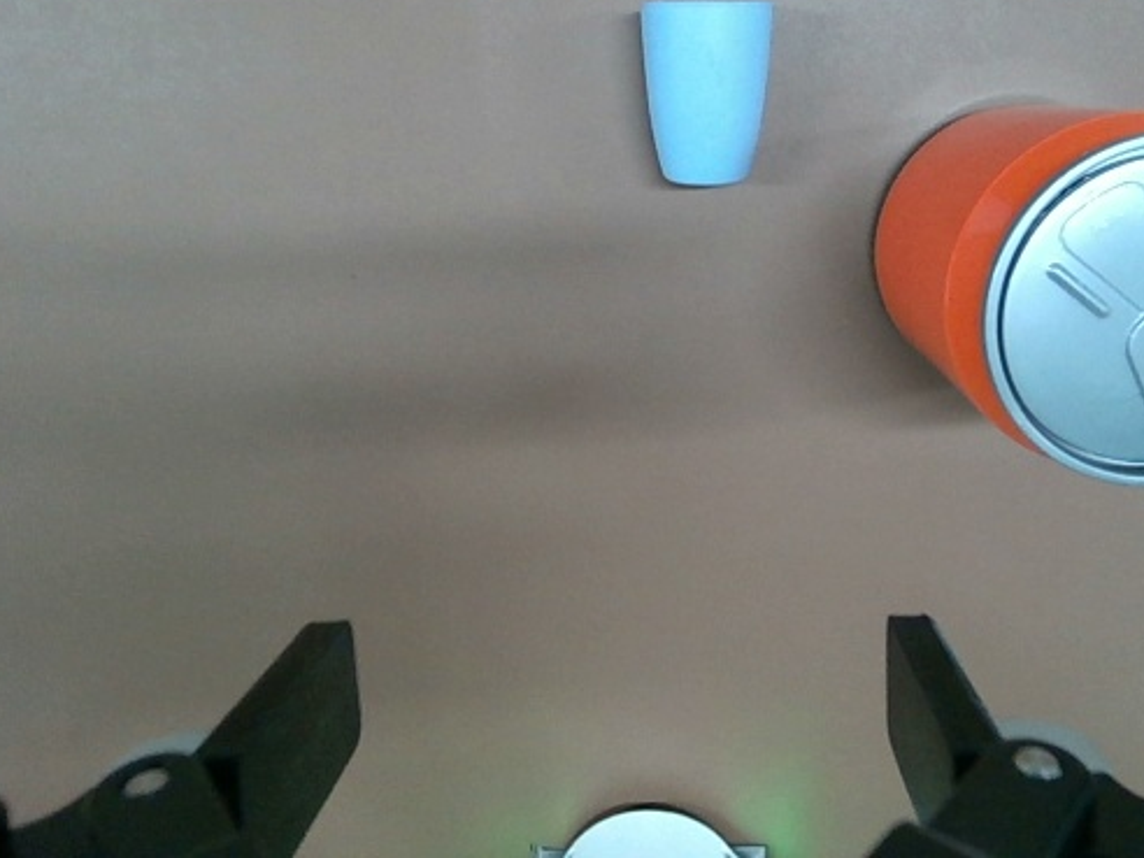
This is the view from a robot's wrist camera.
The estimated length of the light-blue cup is 10.7 cm.
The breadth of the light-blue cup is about 6.9 cm.
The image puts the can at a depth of 40.0 cm.
